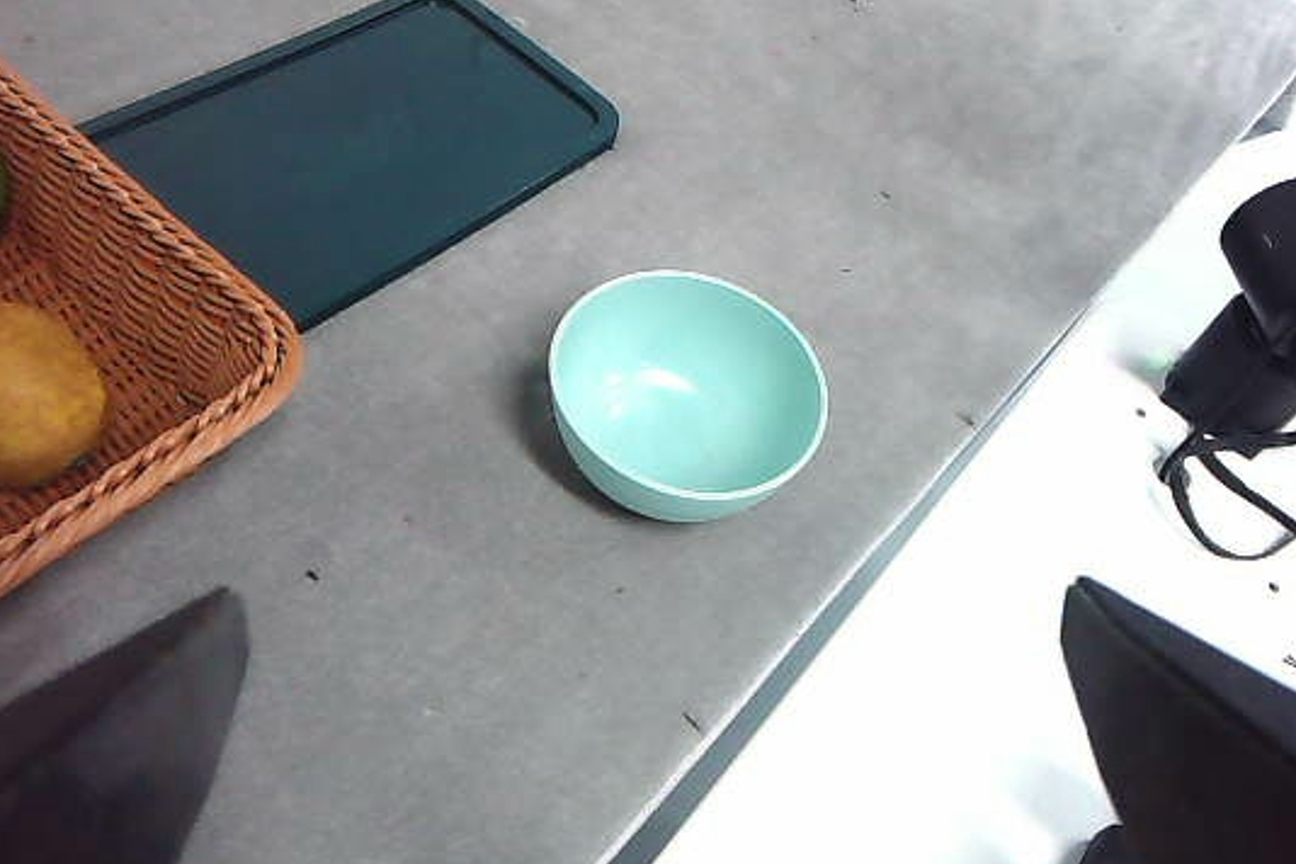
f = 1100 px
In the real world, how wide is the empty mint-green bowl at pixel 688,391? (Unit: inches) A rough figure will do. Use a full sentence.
The physical width of the empty mint-green bowl at pixel 688,391 comes out to 5 inches.
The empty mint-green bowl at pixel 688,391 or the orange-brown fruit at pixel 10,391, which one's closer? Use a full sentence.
Between the orange-brown fruit at pixel 10,391 and the empty mint-green bowl at pixel 688,391, the one more in the foreground is the orange-brown fruit.
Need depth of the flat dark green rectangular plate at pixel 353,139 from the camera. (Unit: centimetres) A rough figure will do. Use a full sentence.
In camera coordinates, the flat dark green rectangular plate at pixel 353,139 has a depth of 58 centimetres.
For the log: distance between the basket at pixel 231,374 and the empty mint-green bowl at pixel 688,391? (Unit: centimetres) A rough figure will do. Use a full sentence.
The real-world distance between the basket at pixel 231,374 and the empty mint-green bowl at pixel 688,391 is approximately 20 centimetres.
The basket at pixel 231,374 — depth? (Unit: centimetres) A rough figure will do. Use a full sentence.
From where the picture was taken, the basket at pixel 231,374 is about 43 centimetres away.
